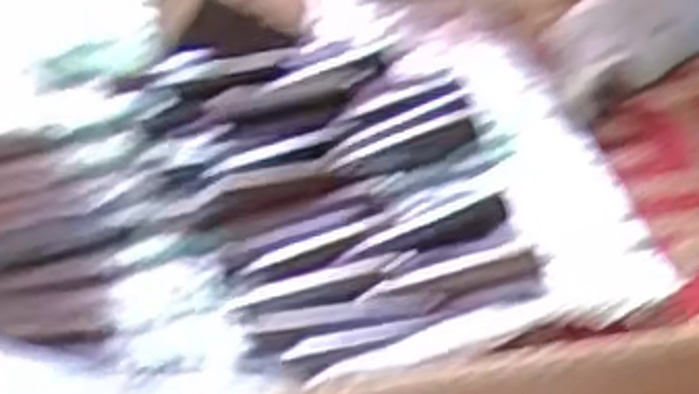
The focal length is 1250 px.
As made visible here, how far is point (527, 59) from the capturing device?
914mm

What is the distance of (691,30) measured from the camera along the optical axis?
89.5cm

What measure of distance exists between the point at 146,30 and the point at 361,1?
0.553 feet

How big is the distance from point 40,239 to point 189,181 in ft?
0.343

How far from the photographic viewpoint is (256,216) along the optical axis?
2.699ft

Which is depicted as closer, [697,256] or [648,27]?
[697,256]

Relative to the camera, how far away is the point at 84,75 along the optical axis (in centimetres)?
97.4

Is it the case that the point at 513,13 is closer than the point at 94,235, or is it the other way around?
the point at 94,235

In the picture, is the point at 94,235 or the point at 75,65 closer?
the point at 94,235

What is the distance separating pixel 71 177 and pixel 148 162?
0.172 ft

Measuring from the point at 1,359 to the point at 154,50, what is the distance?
32.0cm

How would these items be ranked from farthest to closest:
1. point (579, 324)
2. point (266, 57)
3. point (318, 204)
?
point (266, 57), point (318, 204), point (579, 324)

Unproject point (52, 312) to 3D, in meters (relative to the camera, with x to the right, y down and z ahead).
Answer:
(-0.183, 0.072, 0.796)

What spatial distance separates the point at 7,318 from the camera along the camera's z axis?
0.787 meters

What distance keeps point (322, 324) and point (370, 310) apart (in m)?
0.031

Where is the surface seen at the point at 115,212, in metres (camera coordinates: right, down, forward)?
(-0.157, 0.011, 0.863)

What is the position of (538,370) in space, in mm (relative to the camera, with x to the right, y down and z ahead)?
(106, 97, 693)

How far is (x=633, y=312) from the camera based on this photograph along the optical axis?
0.714 meters

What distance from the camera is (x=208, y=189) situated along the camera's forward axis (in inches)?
33.61

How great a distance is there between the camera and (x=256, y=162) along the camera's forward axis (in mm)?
859

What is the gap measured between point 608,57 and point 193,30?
317mm

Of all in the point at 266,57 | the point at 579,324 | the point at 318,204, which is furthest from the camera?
the point at 266,57

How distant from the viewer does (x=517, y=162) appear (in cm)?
84.9
